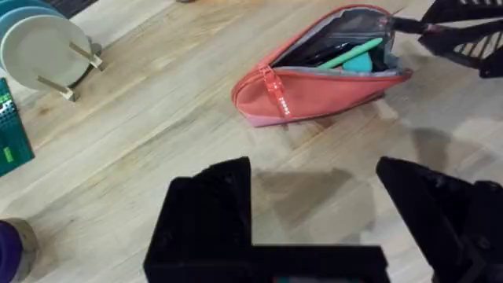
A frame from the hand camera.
- Is the bag's width bigger than 0.2 meters? (Y/N)
- N.
- Give me a length estimate for the bag.
- 0.228 meters.
